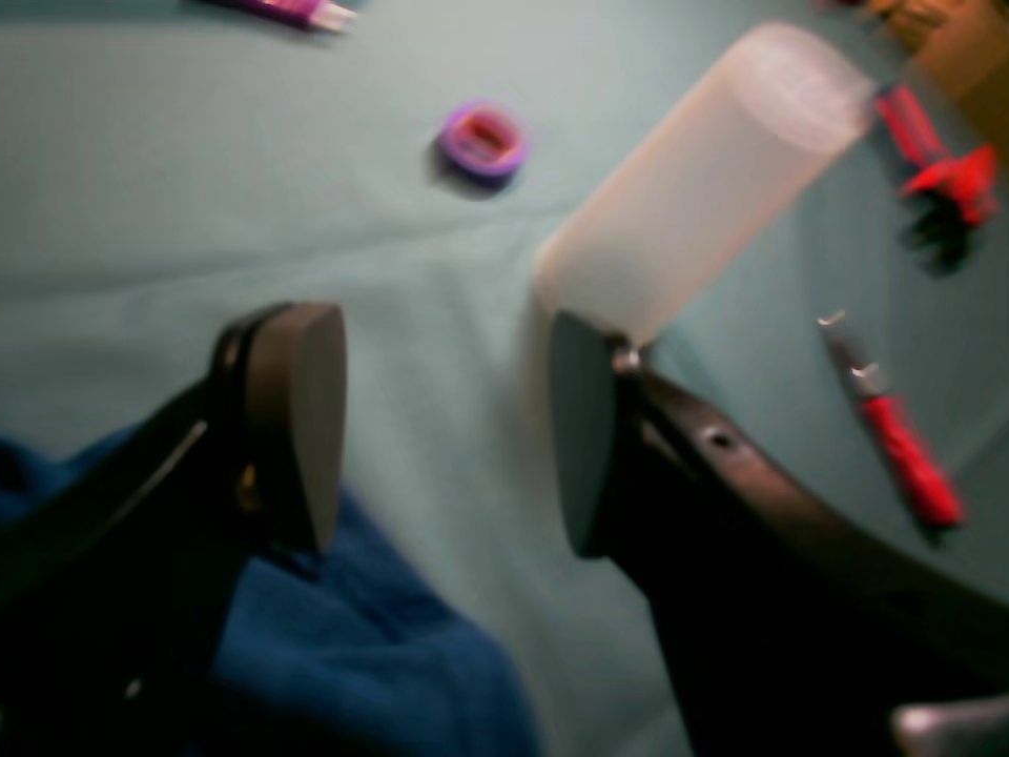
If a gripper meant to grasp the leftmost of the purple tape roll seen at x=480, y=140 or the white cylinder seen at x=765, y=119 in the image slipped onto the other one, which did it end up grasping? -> the white cylinder
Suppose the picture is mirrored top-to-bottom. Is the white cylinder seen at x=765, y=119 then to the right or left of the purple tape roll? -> right
